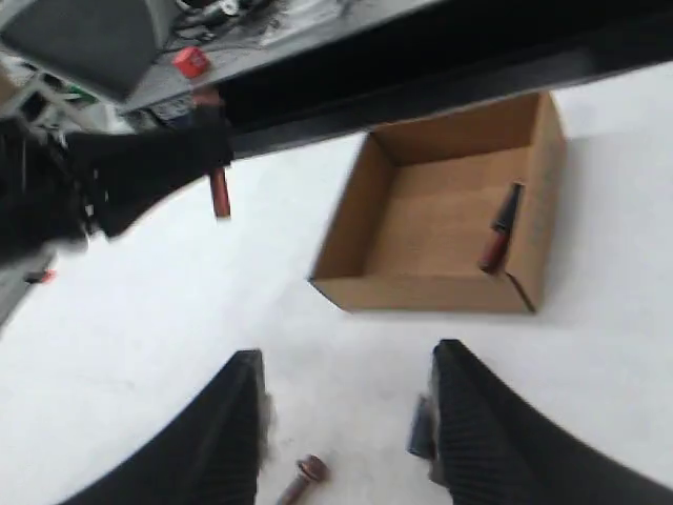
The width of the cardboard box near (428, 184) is 156 mm.
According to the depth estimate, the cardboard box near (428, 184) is 437 mm from the camera.
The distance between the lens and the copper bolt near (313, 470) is 324 mm.
